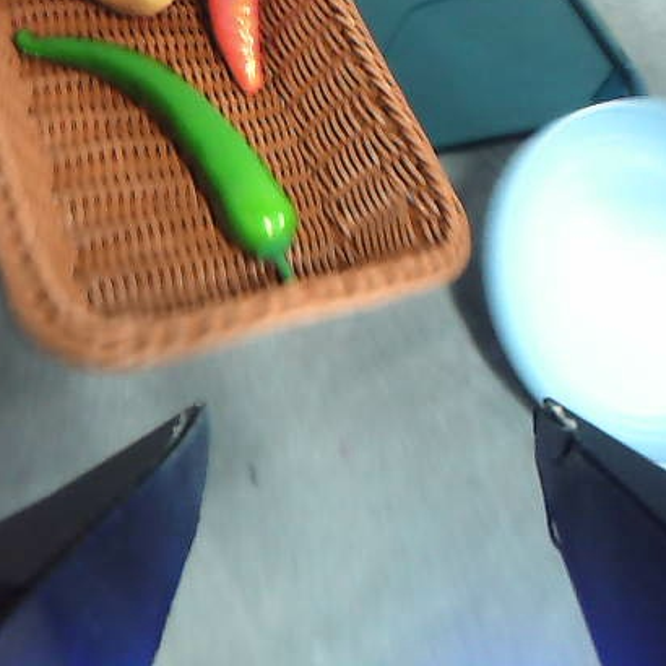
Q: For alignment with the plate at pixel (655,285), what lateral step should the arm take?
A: 17.0cm right
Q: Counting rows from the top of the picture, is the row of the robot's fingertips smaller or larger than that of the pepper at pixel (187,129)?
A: larger
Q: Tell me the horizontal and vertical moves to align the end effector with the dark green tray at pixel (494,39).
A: 8.2cm right, 4.7cm up
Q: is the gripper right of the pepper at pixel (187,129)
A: yes
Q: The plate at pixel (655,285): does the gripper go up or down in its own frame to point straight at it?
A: down
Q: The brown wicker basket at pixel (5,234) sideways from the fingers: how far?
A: 12.7cm left
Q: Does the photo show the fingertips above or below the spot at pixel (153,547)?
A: above
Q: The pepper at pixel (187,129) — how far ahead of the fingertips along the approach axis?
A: 22.2cm
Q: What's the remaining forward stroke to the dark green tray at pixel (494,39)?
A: 41.5cm
